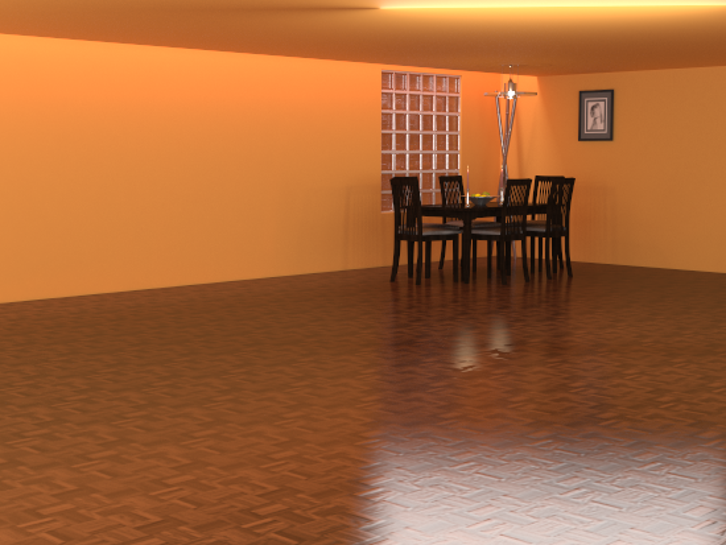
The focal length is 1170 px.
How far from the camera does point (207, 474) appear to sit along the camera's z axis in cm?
361

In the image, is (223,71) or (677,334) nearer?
(677,334)

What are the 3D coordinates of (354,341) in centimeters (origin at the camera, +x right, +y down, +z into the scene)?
(-5, 36, 618)

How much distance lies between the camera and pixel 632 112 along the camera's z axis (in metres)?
10.3

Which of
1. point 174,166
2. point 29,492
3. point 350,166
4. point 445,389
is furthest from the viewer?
point 350,166

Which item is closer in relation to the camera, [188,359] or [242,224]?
[188,359]

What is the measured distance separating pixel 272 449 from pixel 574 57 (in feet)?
18.8

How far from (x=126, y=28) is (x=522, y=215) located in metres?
3.58

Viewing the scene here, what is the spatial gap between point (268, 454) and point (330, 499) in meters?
0.54

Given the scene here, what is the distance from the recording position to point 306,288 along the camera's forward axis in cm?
861

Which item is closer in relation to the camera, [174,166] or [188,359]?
[188,359]

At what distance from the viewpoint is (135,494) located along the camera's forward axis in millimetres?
3393

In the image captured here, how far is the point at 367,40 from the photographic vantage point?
7501mm

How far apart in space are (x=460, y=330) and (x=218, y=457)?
9.67 feet

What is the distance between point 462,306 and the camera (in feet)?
24.9

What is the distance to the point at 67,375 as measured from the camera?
5196 mm

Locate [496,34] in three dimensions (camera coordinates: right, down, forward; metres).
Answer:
(0.82, -1.46, 7.17)

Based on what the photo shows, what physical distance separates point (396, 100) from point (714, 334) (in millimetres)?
4565

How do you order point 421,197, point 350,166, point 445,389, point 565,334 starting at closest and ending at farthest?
point 445,389
point 565,334
point 350,166
point 421,197

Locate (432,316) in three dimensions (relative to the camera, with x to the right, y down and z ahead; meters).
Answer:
(0.42, 0.26, 7.15)

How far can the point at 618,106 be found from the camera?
10.4 m

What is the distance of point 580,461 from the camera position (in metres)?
3.78

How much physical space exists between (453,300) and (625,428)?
147 inches
